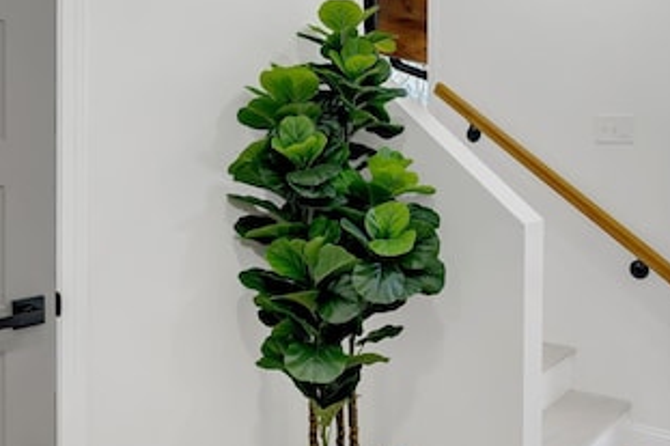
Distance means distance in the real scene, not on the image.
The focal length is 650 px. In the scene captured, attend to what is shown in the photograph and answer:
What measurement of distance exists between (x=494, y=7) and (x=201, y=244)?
79.1 inches

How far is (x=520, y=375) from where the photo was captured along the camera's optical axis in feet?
6.13

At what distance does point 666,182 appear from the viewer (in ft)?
8.40

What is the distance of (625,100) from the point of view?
2.66 metres

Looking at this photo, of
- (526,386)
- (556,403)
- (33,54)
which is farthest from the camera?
(556,403)

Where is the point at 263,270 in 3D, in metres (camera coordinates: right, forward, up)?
(-0.19, 1.90, -0.13)

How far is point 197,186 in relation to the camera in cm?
189

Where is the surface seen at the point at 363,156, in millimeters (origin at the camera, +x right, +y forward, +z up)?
(96, 2097, 220)

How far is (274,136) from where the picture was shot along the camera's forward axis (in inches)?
68.8

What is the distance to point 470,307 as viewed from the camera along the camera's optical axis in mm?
1980

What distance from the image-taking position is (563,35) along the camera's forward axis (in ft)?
9.32

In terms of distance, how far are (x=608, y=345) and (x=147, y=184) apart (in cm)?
208

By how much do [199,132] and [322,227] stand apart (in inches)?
17.8

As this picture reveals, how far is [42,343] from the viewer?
5.31 ft

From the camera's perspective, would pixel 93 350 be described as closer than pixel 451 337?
Yes

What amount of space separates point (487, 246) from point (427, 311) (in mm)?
319

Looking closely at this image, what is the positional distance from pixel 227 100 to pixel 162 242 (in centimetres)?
45

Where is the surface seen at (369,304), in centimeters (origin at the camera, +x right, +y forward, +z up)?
(10, 176, -21)

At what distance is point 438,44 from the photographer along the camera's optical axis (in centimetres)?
337

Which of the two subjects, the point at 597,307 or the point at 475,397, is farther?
the point at 597,307

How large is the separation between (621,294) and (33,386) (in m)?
2.22

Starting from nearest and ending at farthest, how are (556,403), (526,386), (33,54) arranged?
(33,54)
(526,386)
(556,403)

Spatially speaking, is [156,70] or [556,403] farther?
[556,403]
